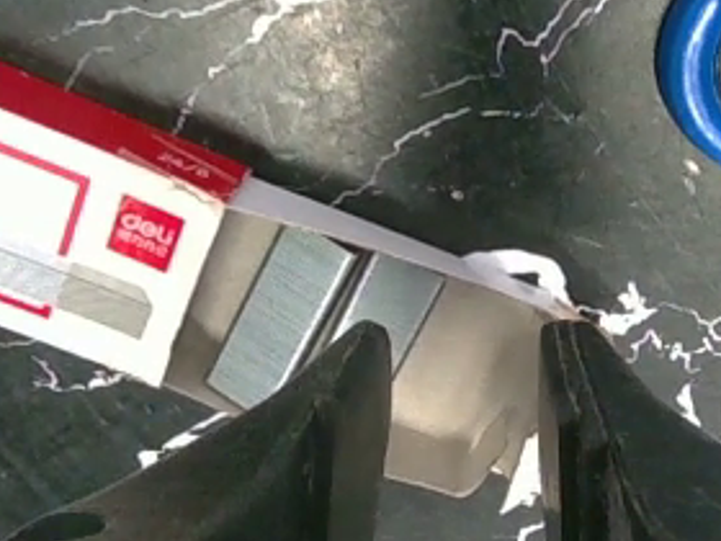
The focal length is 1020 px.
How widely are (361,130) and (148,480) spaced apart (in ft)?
0.283

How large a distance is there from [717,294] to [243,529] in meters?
0.117

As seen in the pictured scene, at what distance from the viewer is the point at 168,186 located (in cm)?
15.8

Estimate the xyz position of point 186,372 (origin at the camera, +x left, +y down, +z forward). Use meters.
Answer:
(0.028, 0.017, 0.174)

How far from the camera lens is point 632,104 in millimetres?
156

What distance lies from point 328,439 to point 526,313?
0.074 m

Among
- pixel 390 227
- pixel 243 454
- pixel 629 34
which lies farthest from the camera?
pixel 390 227

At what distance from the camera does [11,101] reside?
0.520 ft

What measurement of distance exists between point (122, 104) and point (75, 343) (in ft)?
0.129

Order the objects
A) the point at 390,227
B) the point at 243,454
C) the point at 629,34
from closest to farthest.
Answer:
the point at 243,454 → the point at 629,34 → the point at 390,227

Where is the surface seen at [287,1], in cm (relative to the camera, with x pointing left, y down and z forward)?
(1.1, -4.1, 15.8)

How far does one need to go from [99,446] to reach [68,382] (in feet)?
0.048

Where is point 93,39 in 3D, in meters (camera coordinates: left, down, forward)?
(0.041, -0.036, 0.166)

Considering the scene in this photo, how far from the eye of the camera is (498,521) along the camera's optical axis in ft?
0.648

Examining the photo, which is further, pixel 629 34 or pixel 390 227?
pixel 390 227

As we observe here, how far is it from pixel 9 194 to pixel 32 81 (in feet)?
0.060

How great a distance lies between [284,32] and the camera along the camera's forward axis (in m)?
0.160

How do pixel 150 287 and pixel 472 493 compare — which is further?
pixel 472 493

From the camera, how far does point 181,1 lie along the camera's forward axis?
0.527 ft

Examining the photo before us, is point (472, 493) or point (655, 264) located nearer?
point (655, 264)

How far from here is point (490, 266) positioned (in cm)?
17.2

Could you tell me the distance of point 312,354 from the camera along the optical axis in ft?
0.562

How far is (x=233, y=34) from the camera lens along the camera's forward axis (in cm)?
16.2
